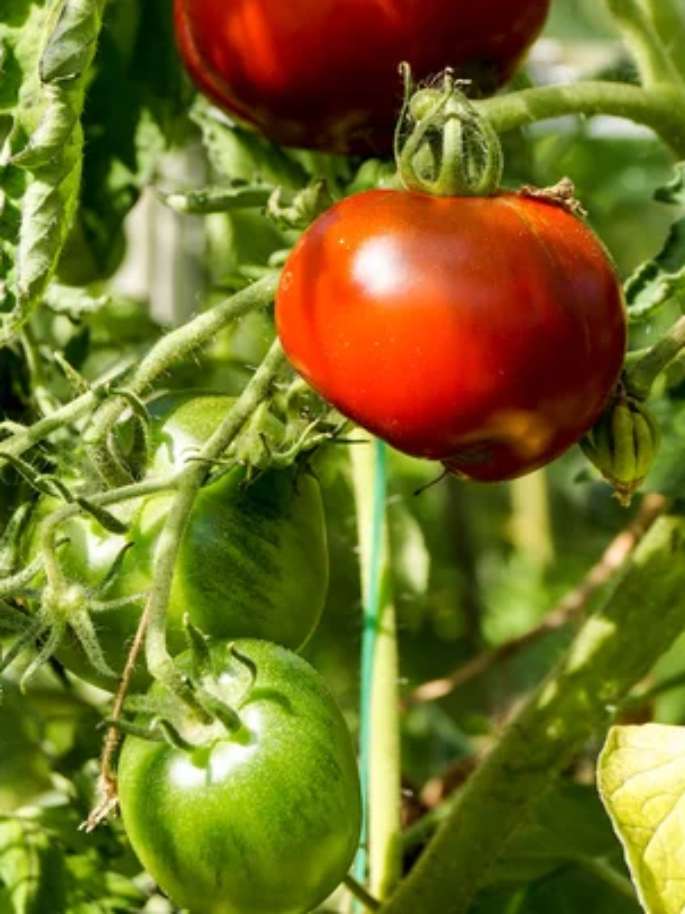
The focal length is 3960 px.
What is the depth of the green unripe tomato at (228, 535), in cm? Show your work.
Edge pixels: (179, 395), (179, 650)
Actual size ≈ 5.0 cm
Apparent size = 650 - 395 = 255 px
Distance from the camera = focal length * actual size / apparent size = 3960 * 5.0 / 255 = 77.6 cm
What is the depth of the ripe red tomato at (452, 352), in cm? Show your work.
Edge pixels: (276, 330), (627, 330)
Actual size ≈ 6.6 cm
Apparent size = 627 - 276 = 351 px
Distance from the camera = focal length * actual size / apparent size = 3960 * 6.6 / 351 = 74.5 cm
